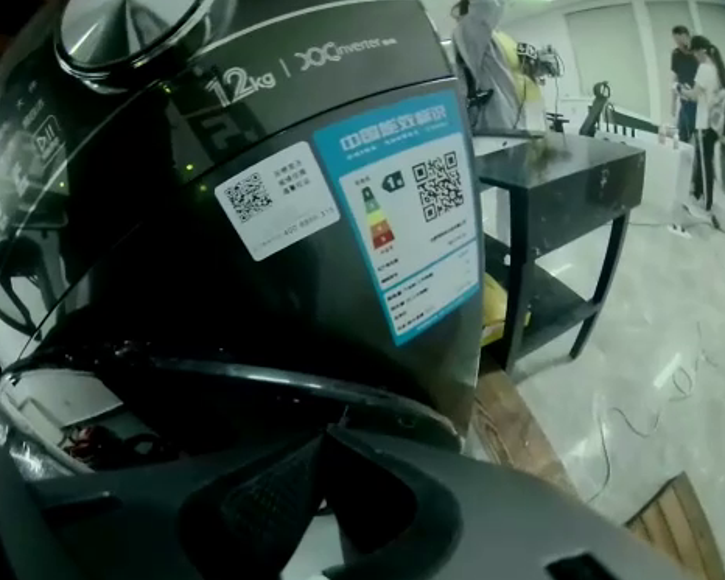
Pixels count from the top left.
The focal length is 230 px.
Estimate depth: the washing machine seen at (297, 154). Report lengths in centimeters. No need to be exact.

approximately 8 cm

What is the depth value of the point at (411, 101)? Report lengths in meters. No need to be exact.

approximately 0.08 m

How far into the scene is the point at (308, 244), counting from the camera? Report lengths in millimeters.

approximately 91 mm

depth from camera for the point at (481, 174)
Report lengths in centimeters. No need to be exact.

approximately 44 cm

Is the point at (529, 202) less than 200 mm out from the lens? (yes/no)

no

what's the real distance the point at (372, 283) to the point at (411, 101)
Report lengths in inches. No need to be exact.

approximately 3 in

